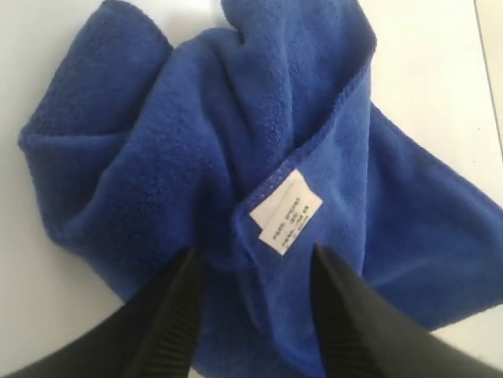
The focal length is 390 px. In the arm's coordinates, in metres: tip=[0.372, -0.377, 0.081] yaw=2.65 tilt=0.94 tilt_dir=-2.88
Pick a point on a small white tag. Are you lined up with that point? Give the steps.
Small white tag: pixel (299, 205)
Where the gripper would land if it went straight down: (158, 271)
Offset right in the picture ≈ 0.030 m
Offset up in the picture ≈ 0.025 m
Picture right, in the arm's axes = (cos(yaw), sin(yaw)) = (cos(2.65), sin(2.65)) = (-0.882, 0.472)
Picture up, in the arm's axes = (-sin(yaw), cos(yaw)) = (-0.472, -0.882)
Move = offset right × picture right + offset up × picture up = 0.030 × (-0.882, 0.472) + 0.025 × (-0.472, -0.882) = (-0.038, -0.008) m
Goal = tip + move = (0.372, -0.377) + (-0.038, -0.008) = (0.334, -0.385) m
Distance to move = √((-0.038)² + (-0.008)²) = 0.039 m
Lined up (within 0.02 m)? 0.039 ≥ 0.02, so no
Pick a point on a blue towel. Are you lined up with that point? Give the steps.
Blue towel: pixel (154, 145)
Where the gripper would land if it went straight down: (158, 271)
Offset right in the picture ≈ -0.026 m
Offset up in the picture ≈ 0.040 m
Picture right, in the arm's axes = (cos(yaw), sin(yaw)) = (cos(2.65), sin(2.65)) = (-0.882, 0.472)
Picture up, in the arm's axes = (-sin(yaw), cos(yaw)) = (-0.472, -0.882)
Move = offset right × picture right + offset up × picture up = -0.026 × (-0.882, 0.472) + 0.040 × (-0.472, -0.882) = (0.004, -0.048) m
Goal = tip + move = (0.372, -0.377) + (0.004, -0.048) = (0.376, -0.425) m
Distance to move = √(0.004² + (-0.048)²) = 0.048 m
Lined up (within 0.02 m)? 0.048 ≥ 0.02, so no
